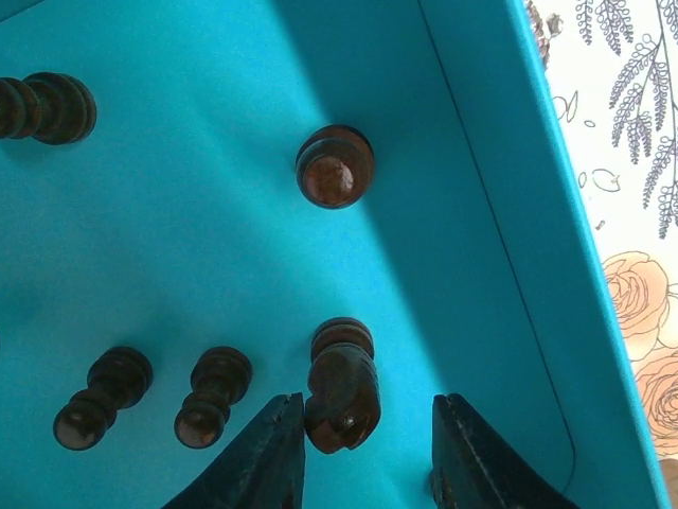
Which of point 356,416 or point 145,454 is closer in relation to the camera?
point 356,416

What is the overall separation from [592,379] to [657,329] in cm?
6.4

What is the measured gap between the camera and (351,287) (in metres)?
0.121

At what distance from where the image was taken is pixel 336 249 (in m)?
0.118

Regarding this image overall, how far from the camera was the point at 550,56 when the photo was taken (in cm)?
10.7

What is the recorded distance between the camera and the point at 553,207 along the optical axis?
6.5 centimetres

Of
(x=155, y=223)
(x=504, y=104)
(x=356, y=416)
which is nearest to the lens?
(x=504, y=104)

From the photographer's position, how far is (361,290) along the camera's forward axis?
0.397 feet

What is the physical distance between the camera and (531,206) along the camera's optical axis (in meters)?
0.077

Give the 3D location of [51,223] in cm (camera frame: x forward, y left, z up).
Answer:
(11.8, 7.2, 0.8)

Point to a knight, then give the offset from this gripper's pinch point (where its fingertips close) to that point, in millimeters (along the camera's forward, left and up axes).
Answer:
(340, 386), offset (2, 6, 6)

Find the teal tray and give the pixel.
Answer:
(502, 212)

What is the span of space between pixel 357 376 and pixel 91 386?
6.7 centimetres

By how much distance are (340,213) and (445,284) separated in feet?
0.110

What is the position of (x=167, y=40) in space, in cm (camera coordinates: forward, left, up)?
(10.5, 3.9, 4.8)

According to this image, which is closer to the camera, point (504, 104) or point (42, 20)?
point (504, 104)

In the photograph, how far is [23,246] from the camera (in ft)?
0.391

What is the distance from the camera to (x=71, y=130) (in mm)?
105
